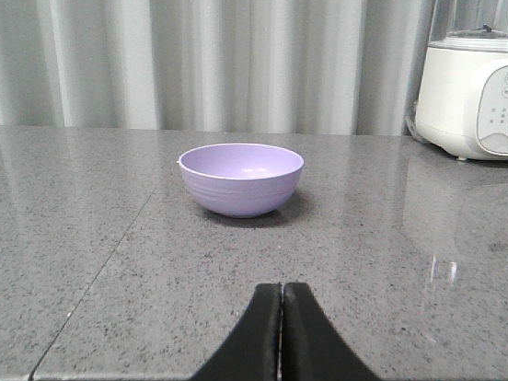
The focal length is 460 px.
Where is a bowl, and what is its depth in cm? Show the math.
Position in the image: (240, 179)
Edges: (185, 180), (298, 180)
Size in pixels = 298 - 185 = 113 px
Actual size ≈ 11.5 cm
Distance = focal length × actual size / size in pixels = 460 × 11.5 / 113 = 46.8 cm
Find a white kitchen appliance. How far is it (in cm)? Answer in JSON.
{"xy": [501, 79], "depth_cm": 64.3}
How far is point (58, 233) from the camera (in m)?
0.442
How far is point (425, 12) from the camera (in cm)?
83.2
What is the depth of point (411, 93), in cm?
88.4
